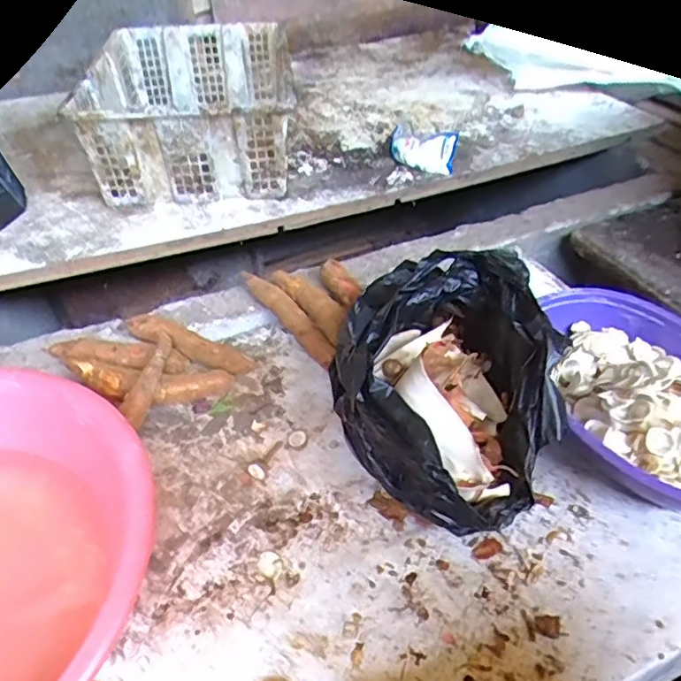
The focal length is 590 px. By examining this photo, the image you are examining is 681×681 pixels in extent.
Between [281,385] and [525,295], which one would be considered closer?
[525,295]

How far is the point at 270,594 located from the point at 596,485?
334mm

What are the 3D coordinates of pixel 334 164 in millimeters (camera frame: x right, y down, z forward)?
(-11, -323, 1082)

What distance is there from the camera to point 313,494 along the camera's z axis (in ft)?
1.961

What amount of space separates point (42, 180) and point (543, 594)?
39.59 inches

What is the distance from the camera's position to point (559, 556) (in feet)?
1.754

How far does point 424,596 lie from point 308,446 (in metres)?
0.202

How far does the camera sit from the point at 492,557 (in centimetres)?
53.5

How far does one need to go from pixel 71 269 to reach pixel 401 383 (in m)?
0.551

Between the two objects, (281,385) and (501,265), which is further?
(281,385)

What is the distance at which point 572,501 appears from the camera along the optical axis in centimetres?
57.4

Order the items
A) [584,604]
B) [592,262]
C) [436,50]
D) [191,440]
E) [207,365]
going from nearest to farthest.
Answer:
[584,604]
[191,440]
[207,365]
[592,262]
[436,50]

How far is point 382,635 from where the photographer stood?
489 mm

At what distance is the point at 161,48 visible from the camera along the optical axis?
3.978 feet

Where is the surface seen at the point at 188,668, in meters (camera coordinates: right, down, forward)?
(-0.122, 0.264, 0.476)

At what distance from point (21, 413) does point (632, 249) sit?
814 millimetres

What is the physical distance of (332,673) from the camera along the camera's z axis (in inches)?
18.39

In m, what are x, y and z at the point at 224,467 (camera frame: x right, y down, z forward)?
(-0.124, 0.136, 0.631)

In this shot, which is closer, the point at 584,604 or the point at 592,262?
the point at 584,604

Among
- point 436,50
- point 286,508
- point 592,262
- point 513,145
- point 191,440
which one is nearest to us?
point 286,508

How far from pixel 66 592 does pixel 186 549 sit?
105mm

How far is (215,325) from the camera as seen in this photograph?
79.7 centimetres

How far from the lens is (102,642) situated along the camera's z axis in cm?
39.1
